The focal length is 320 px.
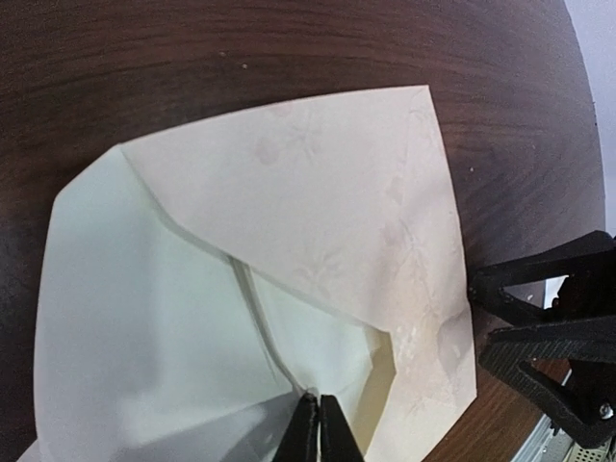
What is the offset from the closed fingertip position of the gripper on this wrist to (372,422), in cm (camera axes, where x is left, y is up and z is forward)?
(-1.9, -1.4, 1.3)

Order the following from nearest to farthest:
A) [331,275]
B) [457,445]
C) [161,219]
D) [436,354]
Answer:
[161,219] < [331,275] < [436,354] < [457,445]

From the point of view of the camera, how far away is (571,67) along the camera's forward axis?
10.29 inches

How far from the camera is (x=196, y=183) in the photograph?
71mm

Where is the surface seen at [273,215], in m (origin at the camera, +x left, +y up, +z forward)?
(0.011, 0.007, 0.082)

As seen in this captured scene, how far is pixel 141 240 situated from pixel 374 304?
72 millimetres

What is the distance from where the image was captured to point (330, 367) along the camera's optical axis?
0.313 ft

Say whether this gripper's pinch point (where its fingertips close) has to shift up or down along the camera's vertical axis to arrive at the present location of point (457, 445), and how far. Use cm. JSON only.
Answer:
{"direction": "down", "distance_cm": 6.6}

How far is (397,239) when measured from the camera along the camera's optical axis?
108 millimetres

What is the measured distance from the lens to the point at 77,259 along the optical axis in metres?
0.058

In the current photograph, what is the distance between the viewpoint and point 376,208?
102mm

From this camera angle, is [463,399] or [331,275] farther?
[463,399]

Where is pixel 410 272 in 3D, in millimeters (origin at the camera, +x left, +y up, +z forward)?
(-34, -12, 112)

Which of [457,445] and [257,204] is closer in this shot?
[257,204]

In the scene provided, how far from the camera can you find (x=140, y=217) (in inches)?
2.57

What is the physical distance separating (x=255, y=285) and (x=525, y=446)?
0.339 m

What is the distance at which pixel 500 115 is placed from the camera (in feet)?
0.495

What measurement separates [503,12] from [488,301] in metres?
0.198

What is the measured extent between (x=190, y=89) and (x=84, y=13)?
0.123 feet

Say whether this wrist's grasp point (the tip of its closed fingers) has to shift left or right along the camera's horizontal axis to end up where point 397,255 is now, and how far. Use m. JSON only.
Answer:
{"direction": "right", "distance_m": 0.027}

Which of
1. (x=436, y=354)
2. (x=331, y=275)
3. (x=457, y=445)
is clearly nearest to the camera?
(x=331, y=275)

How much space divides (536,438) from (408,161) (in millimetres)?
358

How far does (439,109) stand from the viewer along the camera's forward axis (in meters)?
0.120

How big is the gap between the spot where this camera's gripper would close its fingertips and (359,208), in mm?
64

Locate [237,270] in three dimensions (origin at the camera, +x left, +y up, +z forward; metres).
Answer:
(0.020, -0.008, 0.079)

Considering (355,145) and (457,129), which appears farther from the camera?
(457,129)

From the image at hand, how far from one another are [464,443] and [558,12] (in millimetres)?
484
